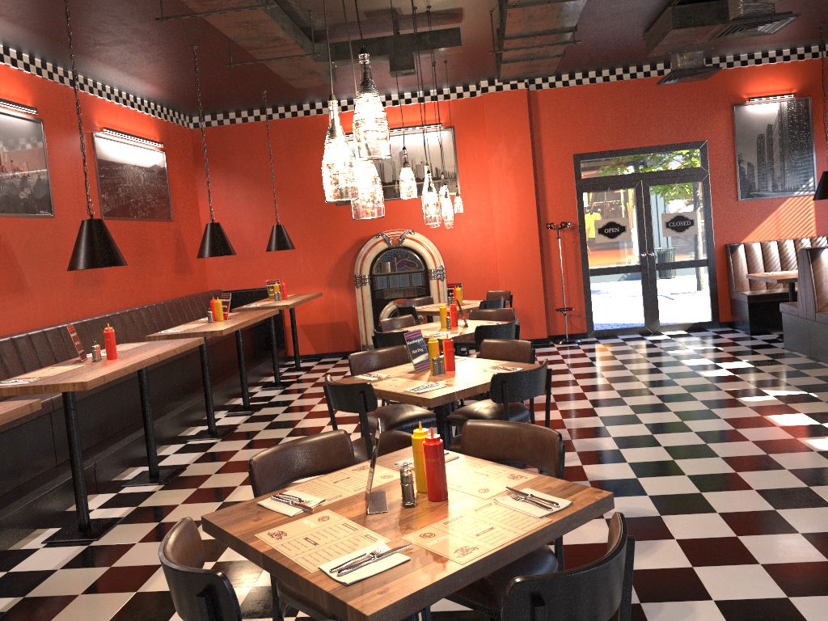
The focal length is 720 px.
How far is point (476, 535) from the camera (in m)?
2.083
